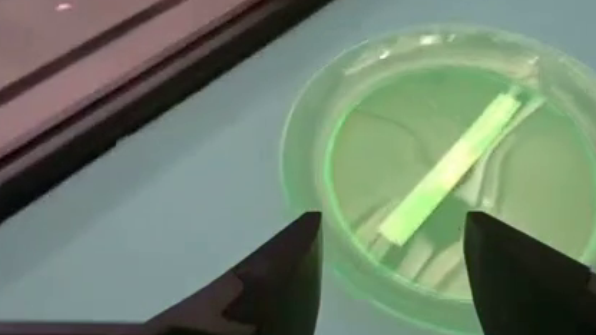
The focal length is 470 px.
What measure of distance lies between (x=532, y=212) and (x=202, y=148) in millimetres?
151

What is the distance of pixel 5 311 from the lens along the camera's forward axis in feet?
0.626

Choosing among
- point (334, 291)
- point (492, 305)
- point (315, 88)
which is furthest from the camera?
point (315, 88)

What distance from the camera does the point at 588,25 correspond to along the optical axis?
246 mm

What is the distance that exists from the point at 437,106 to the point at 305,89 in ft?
0.222

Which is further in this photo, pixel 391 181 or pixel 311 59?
pixel 311 59

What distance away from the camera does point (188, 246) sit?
0.198 meters

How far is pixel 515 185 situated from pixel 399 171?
0.051 metres

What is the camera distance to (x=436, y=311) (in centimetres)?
16.7

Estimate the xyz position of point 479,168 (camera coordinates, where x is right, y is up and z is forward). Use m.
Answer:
(0.081, 0.000, 0.200)

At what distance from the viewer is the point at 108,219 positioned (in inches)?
8.26

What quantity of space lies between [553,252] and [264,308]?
0.052m

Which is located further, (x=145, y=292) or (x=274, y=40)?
(x=274, y=40)

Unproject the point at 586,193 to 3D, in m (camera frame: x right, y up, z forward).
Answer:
(0.124, -0.012, 0.187)

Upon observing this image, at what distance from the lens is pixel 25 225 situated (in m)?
0.211

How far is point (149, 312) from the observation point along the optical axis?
184 millimetres

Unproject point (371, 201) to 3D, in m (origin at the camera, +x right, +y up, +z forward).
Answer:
(0.032, -0.014, 0.197)

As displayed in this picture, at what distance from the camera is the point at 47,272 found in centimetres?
19.9

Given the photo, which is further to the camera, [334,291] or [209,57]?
[209,57]

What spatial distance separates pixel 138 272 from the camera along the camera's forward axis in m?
0.194

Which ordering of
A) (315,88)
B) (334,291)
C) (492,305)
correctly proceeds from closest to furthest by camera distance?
(492,305)
(334,291)
(315,88)

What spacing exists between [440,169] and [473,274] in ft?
0.366

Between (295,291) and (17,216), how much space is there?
18.2cm
